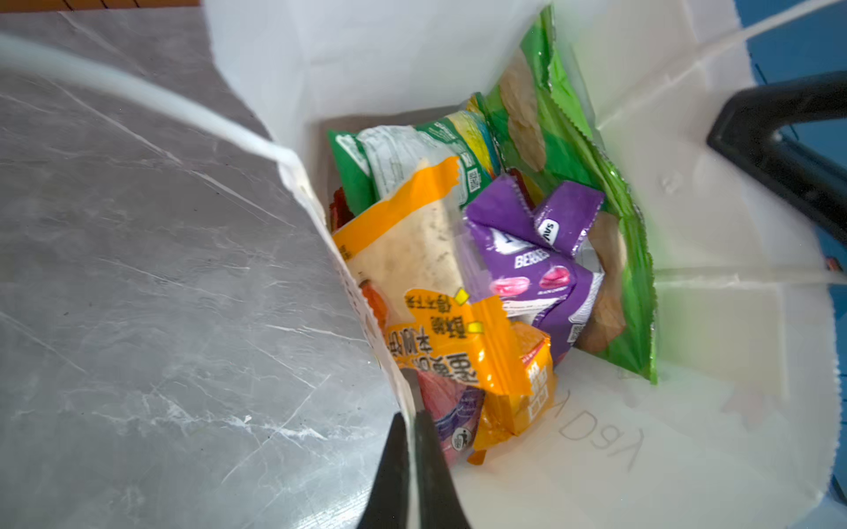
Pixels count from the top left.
Operator: Imagine wiping the image blank with a sideways stroke beginning at the left border. Does the purple packet at <566, 214> vanish ahead of the centre point?
Robot: no
Operator: Does the purple packet at <566, 214> fall inside the right half of the frame?
Robot: yes
Operator: If you set aside whichever of the green packet at <530, 109> and the yellow packet at <451, 337> is farther from the camera, is the green packet at <530, 109> what remains?
Robot: no
